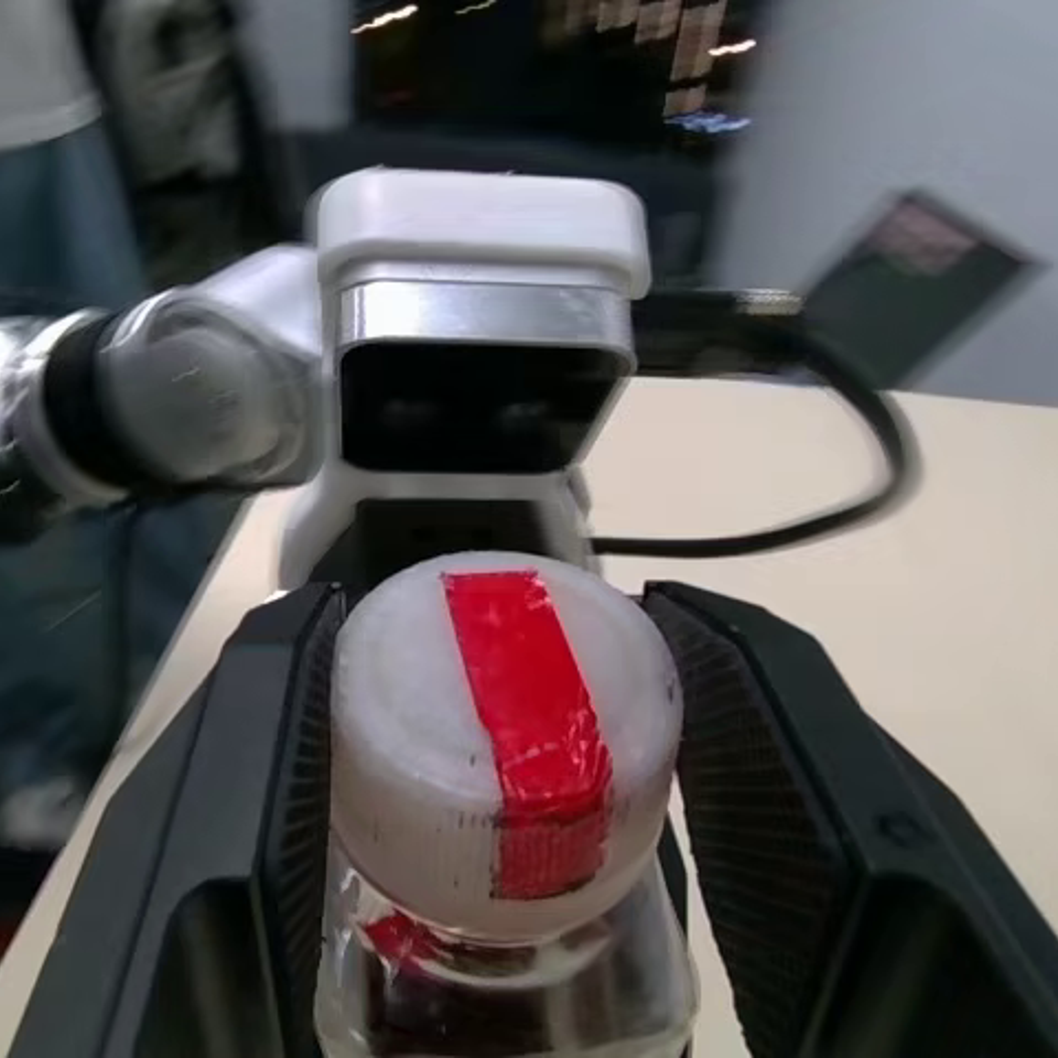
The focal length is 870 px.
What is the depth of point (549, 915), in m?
0.082
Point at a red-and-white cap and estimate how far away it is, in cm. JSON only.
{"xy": [501, 748], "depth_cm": 7.9}
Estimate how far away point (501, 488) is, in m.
0.156
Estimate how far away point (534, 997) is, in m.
0.095
